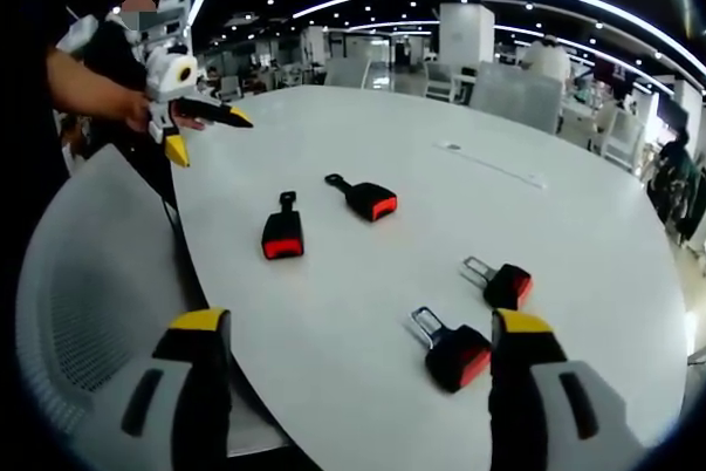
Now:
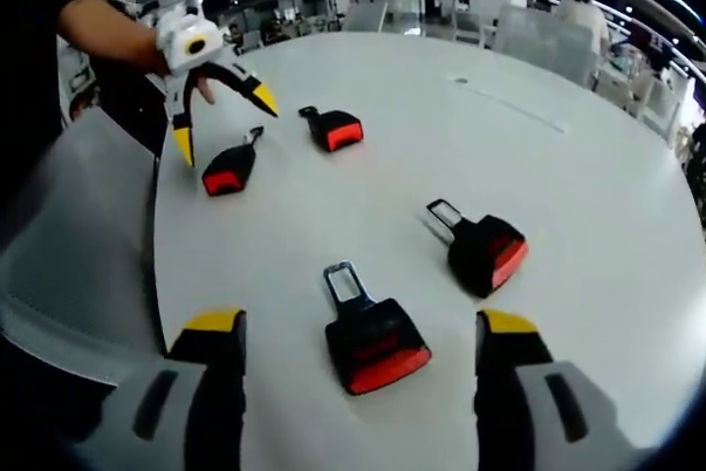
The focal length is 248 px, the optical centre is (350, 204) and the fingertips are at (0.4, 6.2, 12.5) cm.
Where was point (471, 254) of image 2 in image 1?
[502, 291]
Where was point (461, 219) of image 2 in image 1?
[488, 269]
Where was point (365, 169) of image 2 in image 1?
[403, 235]
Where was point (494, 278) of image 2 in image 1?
[518, 304]
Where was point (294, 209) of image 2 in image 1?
[358, 270]
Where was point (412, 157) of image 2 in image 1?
[437, 223]
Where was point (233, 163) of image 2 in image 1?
[292, 230]
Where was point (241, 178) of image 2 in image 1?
[301, 244]
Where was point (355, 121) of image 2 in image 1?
[391, 195]
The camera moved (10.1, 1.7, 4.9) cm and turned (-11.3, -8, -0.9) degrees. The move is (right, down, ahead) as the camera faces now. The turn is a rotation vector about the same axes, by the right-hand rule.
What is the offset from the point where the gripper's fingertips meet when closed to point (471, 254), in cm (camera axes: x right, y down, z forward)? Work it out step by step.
Match in image 1: (502, 291)
Lens distortion: too large to triangulate
Depth by eye: about 14.6 cm
Right of the camera: about 7.9 cm
Down from the camera: about 3.3 cm
Offset = (right, down, depth) - fingertips = (7.9, 3.3, 14.6) - (0.4, 6.2, 12.5) = (7.5, -2.9, 2.1) cm
Between the fingers? no
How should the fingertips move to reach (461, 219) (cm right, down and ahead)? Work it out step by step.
Match in image 1: (488, 269)
Lens distortion: too large to triangulate
Depth by eye: about 17.8 cm
Right of the camera: about 8.7 cm
Down from the camera: about 1.1 cm
Offset = (right, down, depth) - fingertips = (8.7, 1.1, 17.8) - (0.4, 6.2, 12.5) = (8.3, -5.1, 5.3) cm
Between the fingers? no
